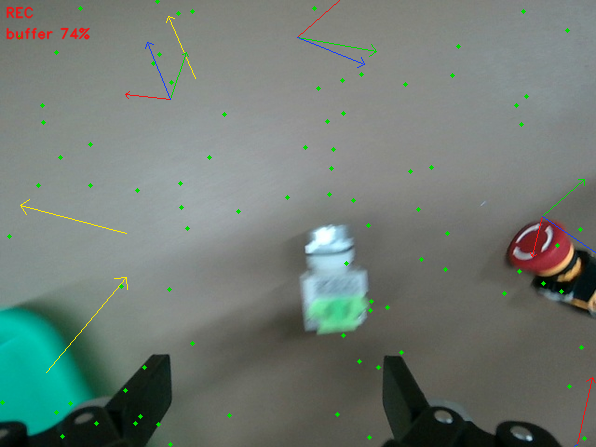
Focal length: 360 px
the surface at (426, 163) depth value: 0.251 m.
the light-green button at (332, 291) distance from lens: 0.215 m.
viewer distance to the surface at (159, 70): 0.229 m.
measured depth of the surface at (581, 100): 0.256 m.
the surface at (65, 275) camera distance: 0.233 m.
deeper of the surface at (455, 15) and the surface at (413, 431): The surface at (455, 15).
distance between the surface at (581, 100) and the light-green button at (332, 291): 0.227 m.
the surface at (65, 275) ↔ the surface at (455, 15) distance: 0.312 m.
